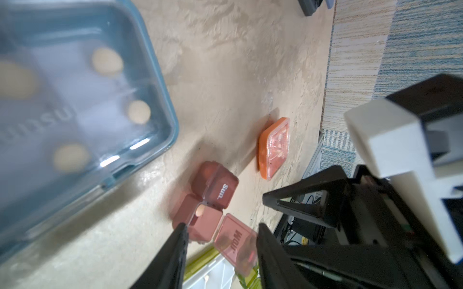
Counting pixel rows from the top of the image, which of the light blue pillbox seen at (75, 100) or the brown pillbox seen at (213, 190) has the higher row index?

the brown pillbox

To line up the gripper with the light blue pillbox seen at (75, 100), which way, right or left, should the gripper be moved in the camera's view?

left

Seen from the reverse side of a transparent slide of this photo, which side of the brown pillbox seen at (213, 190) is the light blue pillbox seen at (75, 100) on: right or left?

right

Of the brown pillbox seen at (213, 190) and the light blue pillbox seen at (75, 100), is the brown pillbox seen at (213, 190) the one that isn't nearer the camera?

yes

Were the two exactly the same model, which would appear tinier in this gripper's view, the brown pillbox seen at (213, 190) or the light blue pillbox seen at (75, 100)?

the brown pillbox

